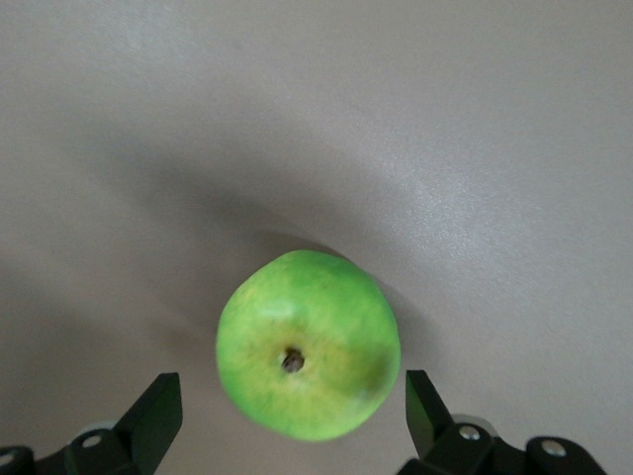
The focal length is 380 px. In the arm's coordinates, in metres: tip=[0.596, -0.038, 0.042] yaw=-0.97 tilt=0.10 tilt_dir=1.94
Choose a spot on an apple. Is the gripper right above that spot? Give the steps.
Apple: pixel (309, 341)
Going straight down, the gripper lands at: (293, 378)
Gap right in the image ~ 0.009 m
Gap up in the image ~ 0.023 m
Image right, in the arm's axes = (cos(yaw), sin(yaw)) = (cos(-0.97), sin(-0.97)) = (0.565, -0.825)
Image up, in the arm's axes = (-sin(yaw), cos(yaw)) = (0.825, 0.565)
Move = gap right * image right + gap up * image up = 0.009 * (0.565, -0.825) + 0.023 * (0.825, 0.565) = (0.024, 0.006) m
Target = tip + move = (0.596, -0.038) + (0.024, 0.006) = (0.620, -0.032) m
Length of the move = sqrt(0.024**2 + 0.006**2) = 0.025 m
Lined up (within 0.02 m)? 0.025 >= 0.02, so no
